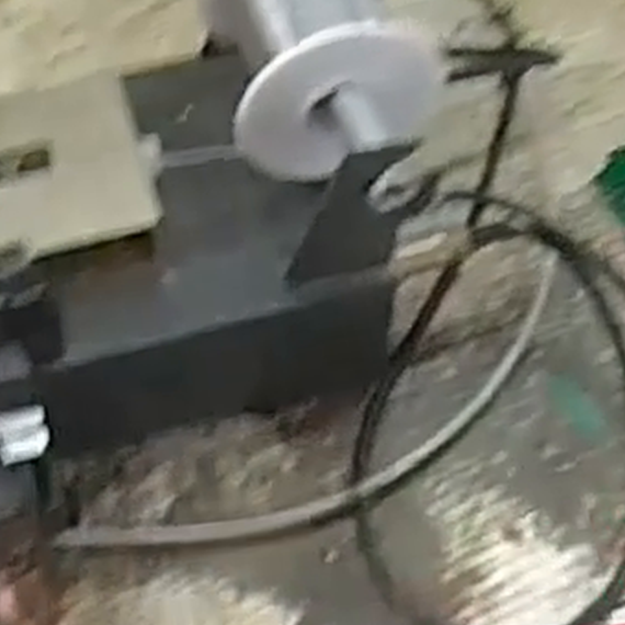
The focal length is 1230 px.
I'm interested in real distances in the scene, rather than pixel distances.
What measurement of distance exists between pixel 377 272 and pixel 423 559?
9.8cm

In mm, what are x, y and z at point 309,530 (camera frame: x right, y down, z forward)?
(-2, 73, 426)

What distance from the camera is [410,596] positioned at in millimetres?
415

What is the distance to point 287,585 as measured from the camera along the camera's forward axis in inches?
16.38

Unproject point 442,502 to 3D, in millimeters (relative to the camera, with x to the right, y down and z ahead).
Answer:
(43, 64, 432)

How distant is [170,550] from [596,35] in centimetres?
28.4

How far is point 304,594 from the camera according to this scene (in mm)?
414

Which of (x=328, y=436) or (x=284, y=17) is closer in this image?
(x=284, y=17)

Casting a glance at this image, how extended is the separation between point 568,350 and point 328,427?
0.091 metres

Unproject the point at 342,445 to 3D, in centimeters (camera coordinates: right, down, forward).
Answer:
(1.0, 4.6, 44.1)

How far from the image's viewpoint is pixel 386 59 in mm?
370

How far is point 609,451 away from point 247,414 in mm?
124

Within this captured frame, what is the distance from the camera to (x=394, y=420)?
44.5 cm

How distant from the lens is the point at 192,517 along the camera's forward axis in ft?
1.399

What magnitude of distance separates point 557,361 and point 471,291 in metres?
0.040

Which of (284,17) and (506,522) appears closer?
(284,17)

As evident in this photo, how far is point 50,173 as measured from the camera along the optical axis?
0.380 meters

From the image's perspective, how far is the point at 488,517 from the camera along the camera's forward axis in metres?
0.431

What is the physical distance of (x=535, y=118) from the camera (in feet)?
1.689

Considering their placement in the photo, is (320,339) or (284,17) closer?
(284,17)

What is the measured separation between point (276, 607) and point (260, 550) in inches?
0.79
